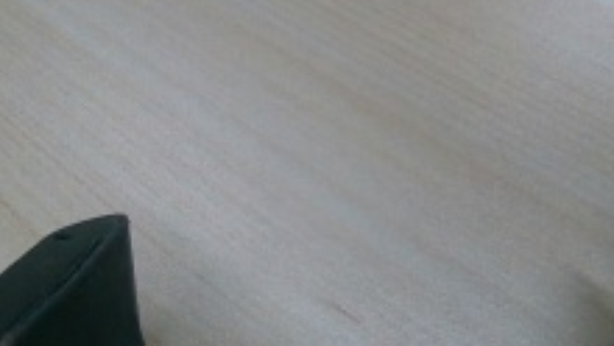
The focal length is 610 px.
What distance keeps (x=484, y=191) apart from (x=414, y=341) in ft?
0.115

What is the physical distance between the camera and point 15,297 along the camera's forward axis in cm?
6.7

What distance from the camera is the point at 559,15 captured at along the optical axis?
14.7 cm

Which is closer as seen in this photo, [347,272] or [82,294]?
[82,294]

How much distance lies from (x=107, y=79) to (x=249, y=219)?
0.050 m

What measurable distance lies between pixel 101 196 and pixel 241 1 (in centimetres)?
6.0

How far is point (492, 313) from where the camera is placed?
0.110 m

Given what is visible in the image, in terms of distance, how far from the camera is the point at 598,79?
0.446ft

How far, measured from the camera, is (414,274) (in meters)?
0.114

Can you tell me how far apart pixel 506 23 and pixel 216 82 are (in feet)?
0.231

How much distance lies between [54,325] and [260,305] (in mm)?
49

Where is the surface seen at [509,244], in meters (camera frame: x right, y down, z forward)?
(0.040, 0.014, 0.117)

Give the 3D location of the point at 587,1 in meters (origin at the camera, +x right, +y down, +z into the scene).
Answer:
(0.069, -0.042, 0.148)

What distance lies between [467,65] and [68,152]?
3.56 inches

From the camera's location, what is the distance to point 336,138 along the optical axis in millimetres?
131

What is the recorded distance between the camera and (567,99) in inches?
5.27

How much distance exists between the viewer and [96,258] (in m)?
0.078

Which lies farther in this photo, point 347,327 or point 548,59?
point 548,59

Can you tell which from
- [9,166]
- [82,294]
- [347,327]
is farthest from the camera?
[9,166]

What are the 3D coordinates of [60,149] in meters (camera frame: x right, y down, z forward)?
(-0.053, -0.005, 0.131)

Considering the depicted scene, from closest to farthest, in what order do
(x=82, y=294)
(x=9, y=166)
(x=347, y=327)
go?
(x=82, y=294)
(x=347, y=327)
(x=9, y=166)

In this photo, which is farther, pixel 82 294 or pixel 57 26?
pixel 57 26

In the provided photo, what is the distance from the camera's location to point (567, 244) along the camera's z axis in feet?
0.381
